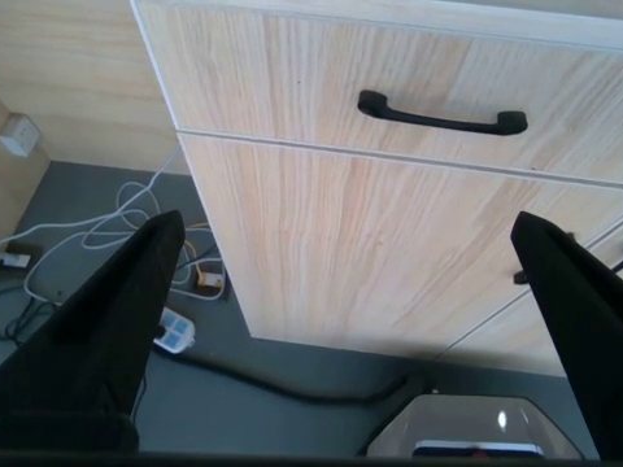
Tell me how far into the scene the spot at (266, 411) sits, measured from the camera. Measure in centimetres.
around 93.3 centimetres
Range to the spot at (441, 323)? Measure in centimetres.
around 75.1 centimetres
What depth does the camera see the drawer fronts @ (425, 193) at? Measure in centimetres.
around 42.3 centimetres
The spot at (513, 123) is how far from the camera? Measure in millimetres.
around 318 millimetres
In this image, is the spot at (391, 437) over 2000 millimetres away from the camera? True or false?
false
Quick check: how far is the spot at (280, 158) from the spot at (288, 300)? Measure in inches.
around 14.7 inches
